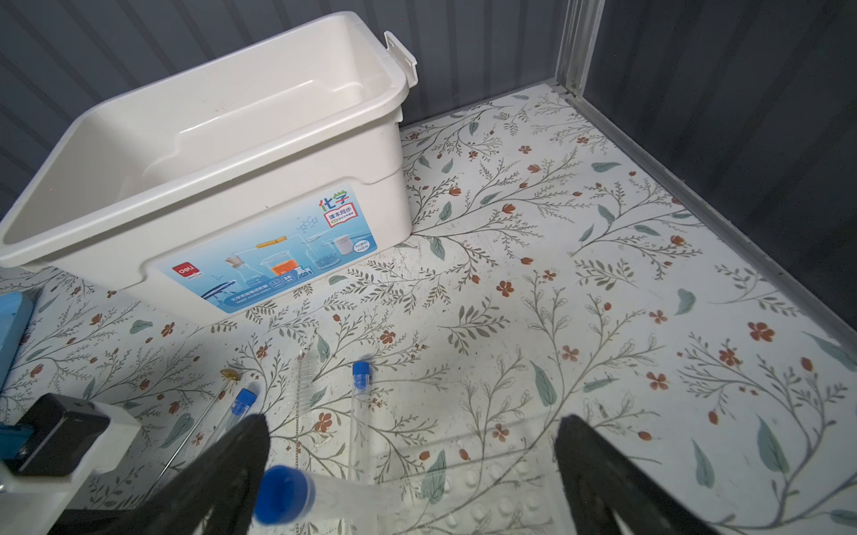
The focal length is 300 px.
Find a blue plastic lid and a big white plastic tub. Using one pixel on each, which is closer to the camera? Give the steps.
Blue plastic lid: at (287, 489), depth: about 9.7 cm
Big white plastic tub: at (203, 194), depth: about 22.3 cm
Depths: 9.7 < 22.3
Answer: blue plastic lid
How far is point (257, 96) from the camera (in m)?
0.38
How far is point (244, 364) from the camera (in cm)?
31.8
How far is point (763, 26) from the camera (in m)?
0.27
